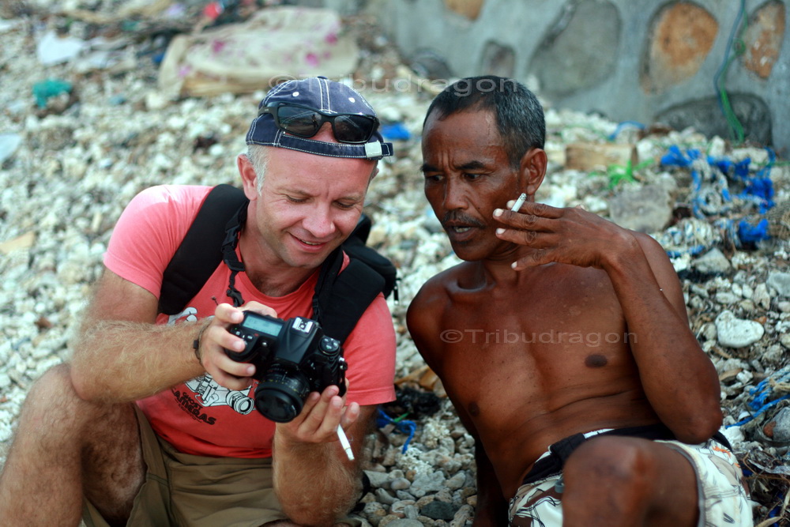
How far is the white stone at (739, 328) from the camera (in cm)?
351.2
